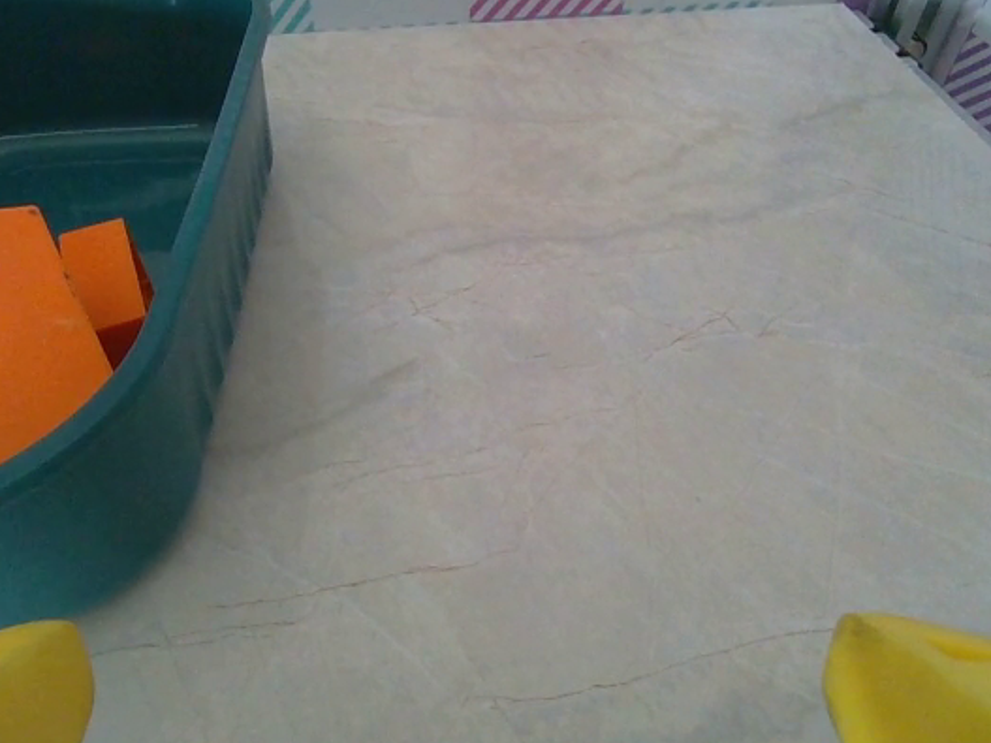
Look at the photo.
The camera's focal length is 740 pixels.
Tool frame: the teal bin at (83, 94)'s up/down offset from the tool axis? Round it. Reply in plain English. You need 4 centimeters up.
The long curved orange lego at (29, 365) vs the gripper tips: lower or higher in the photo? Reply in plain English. In the photo, the long curved orange lego at (29, 365) appears higher than the gripper tips.
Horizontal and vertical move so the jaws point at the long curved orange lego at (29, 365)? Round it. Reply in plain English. I'd say 9 centimeters left and 1 centimeter up.
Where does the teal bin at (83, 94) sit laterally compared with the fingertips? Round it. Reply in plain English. It's 15 centimeters left.
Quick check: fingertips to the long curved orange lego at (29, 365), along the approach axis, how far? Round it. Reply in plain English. 7 centimeters.
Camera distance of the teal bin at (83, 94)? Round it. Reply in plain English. Roughly 30 centimeters.
